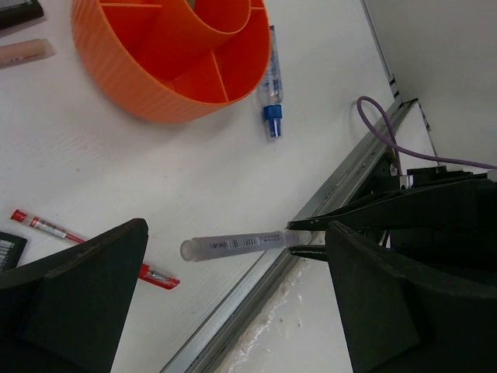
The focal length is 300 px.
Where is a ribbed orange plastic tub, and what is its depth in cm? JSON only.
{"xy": [173, 64], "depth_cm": 24.8}
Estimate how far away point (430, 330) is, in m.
0.063
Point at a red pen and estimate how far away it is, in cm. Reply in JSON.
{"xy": [149, 275], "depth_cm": 27.5}
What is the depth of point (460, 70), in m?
0.630
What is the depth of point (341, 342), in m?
0.465
